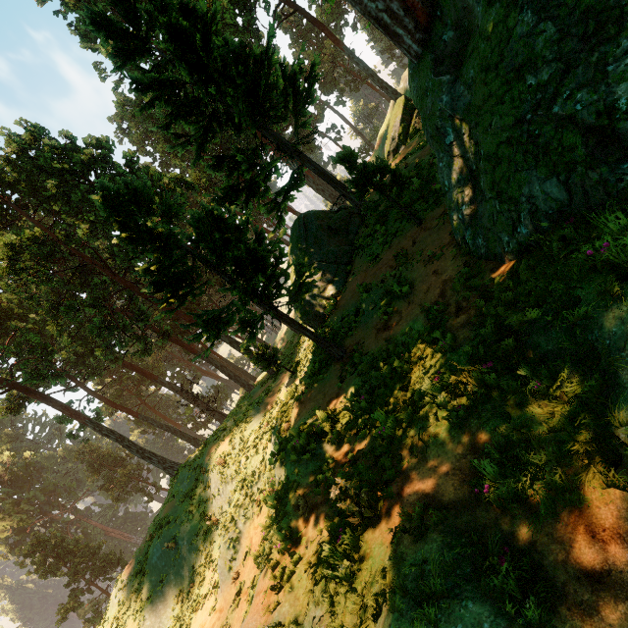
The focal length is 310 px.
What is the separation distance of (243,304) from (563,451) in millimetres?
7487

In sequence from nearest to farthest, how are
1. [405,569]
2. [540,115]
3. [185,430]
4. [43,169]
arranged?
[405,569]
[540,115]
[43,169]
[185,430]

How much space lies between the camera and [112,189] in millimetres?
8438

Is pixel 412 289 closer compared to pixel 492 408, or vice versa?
pixel 492 408

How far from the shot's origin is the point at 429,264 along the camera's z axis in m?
8.95

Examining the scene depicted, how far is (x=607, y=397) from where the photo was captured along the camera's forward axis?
325 centimetres

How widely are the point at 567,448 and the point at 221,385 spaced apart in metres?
82.0

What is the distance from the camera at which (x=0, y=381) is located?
71.4 ft

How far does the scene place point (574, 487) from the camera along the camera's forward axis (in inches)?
125

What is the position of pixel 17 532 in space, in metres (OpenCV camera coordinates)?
(-59.94, 44.09, 63.41)

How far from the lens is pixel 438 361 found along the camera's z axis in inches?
247

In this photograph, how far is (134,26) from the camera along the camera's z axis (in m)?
12.9

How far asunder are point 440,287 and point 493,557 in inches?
231

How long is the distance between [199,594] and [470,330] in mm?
19334

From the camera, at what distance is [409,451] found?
5.40 metres

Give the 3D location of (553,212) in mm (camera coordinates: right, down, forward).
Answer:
(3588, -1519, 4695)

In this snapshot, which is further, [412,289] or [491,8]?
[412,289]

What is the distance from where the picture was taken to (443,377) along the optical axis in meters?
5.62

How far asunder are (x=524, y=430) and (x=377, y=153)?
138 ft

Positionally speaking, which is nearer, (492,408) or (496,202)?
(492,408)

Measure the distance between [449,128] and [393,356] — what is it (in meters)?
5.63

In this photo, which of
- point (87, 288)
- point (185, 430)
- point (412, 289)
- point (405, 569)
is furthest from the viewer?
point (185, 430)

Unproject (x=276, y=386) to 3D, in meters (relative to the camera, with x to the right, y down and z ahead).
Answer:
(-2.69, 5.13, 22.33)
